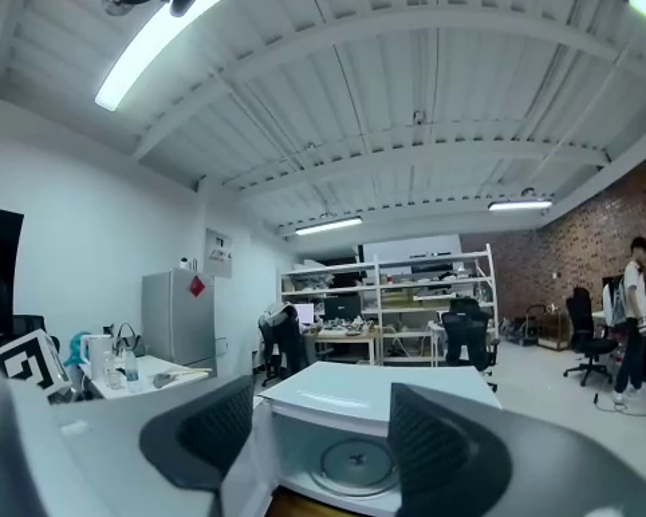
[INFO] depth to the spot at (243, 126): 7 feet
[INFO] the spot at (235, 113) depth: 6 feet
[INFO] the spot at (378, 93) distance from viewpoint: 6 feet
[INFO] nearer the camera, the spot at (199, 146) or the spot at (404, 453): the spot at (404, 453)
[INFO] the spot at (404, 453) / the spot at (199, 146) distance: 11 feet
[INFO] dist the spot at (438, 444) to the spot at (235, 113): 9 feet
